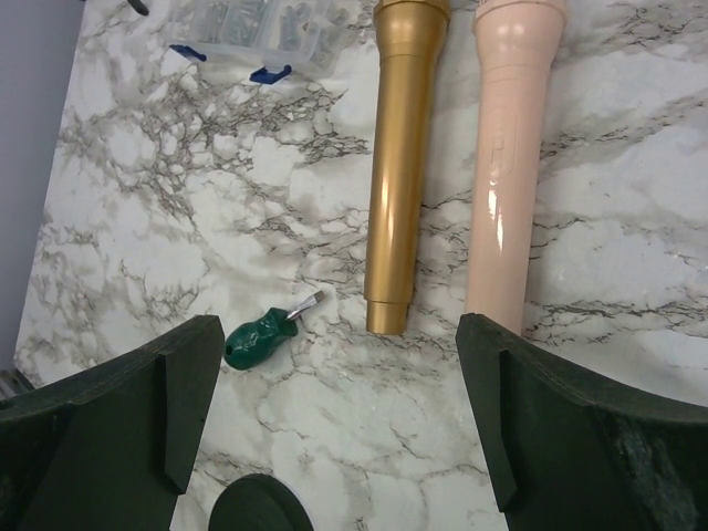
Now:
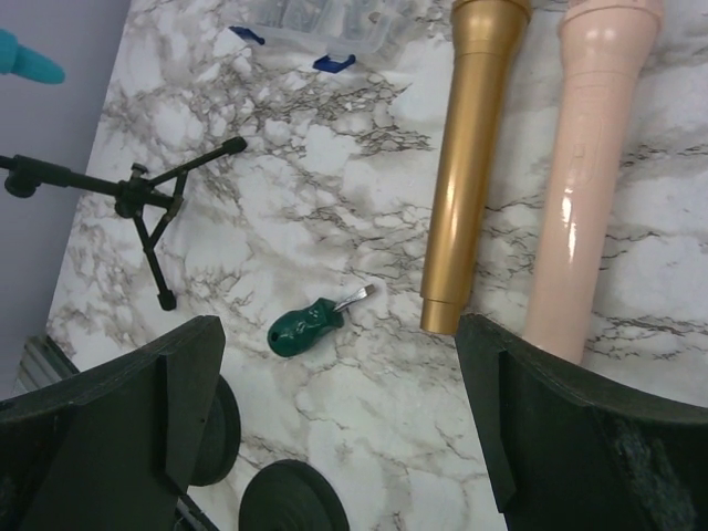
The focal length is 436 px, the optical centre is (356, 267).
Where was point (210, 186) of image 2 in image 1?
[165, 204]
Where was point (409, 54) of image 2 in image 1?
[344, 61]
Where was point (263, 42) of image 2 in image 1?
[205, 58]
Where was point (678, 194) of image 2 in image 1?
[599, 179]
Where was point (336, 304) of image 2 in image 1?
[289, 313]
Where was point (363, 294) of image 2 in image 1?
[313, 301]
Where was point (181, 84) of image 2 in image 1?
[132, 105]
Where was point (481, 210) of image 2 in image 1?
[418, 209]
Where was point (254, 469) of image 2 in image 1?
[222, 486]
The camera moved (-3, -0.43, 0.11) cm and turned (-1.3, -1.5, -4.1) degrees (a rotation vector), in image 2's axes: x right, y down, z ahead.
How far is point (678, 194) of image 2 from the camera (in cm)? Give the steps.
Same point in image 1: (599, 179)
Lens distortion: small
Corrected for the turn = (599, 179) rotated by (1.3, 1.5, 4.1) degrees = (621, 186)
Disparity in x = 621 - 678 = -57 px
Pixels from centre = 621 - 356 = 265 px
Depth = (focal length · move right - pixels from centre · move ahead) / disparity = (436 · (-3) - 265 · 0.11) / (-57) = (-1308 - 29.15) / (-57) = -1337.15 / (-57) = 23.5 cm
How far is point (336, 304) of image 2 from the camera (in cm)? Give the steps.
Same point in image 1: (289, 313)
Lens distortion: small
Corrected for the turn = (289, 313) rotated by (1.3, 1.5, 4.1) degrees = (298, 298)
Disparity in x = 298 - 336 = -38 px
Pixels from centre = 298 - 356 = -58 px
Depth = (focal length · move right - pixels from centre · move ahead) / disparity = (436 · (-3) - (-58) · 0.11) / (-38) = (-1308 - (-6.38)) / (-38) = -1301.62 / (-38) = 34.3 cm
